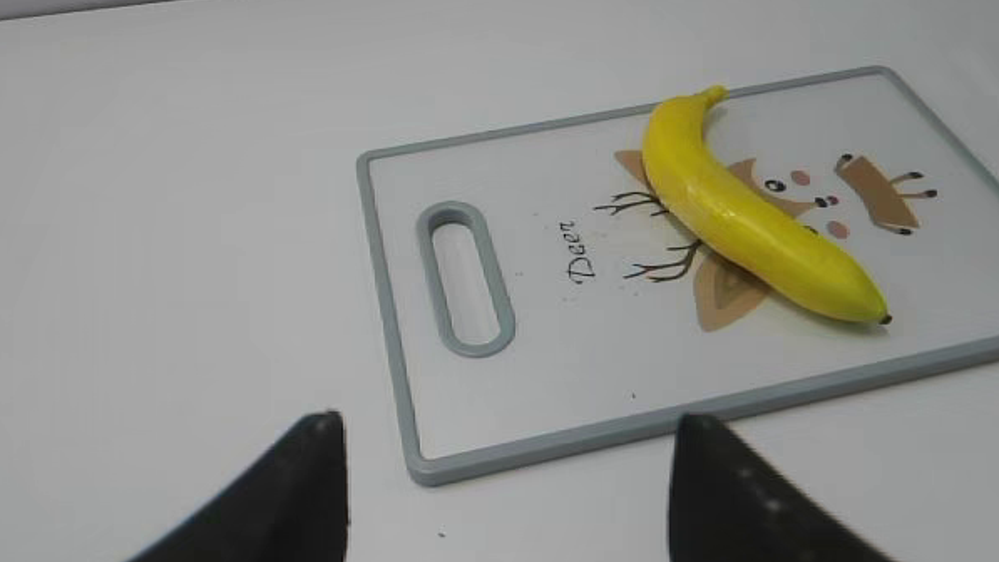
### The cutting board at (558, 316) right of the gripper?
yes

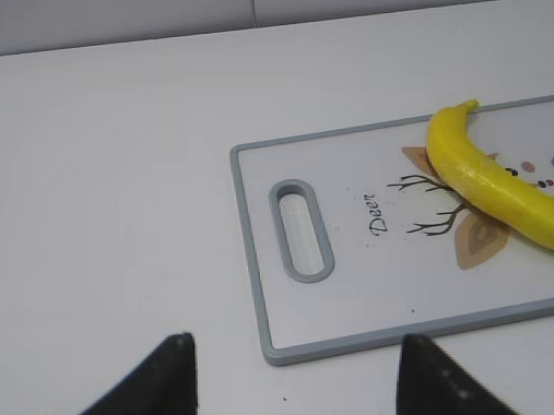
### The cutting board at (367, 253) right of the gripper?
yes

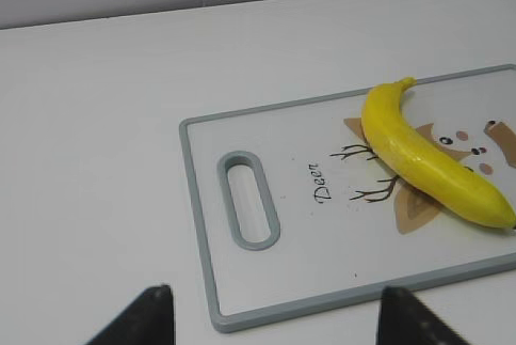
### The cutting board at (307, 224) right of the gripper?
yes

